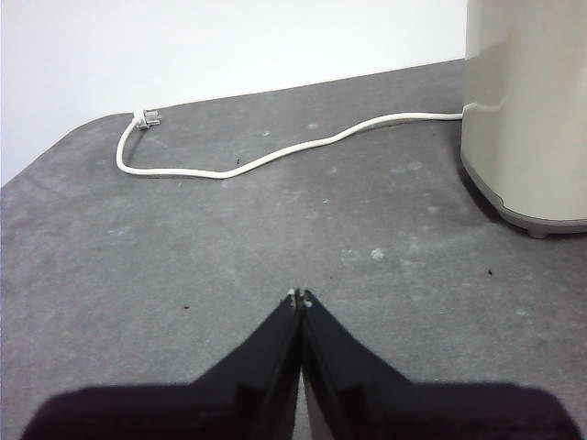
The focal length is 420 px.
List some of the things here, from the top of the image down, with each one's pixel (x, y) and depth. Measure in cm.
white power cord: [143, 119]; 66.8 cm
beige appliance: [524, 143]; 27.2 cm

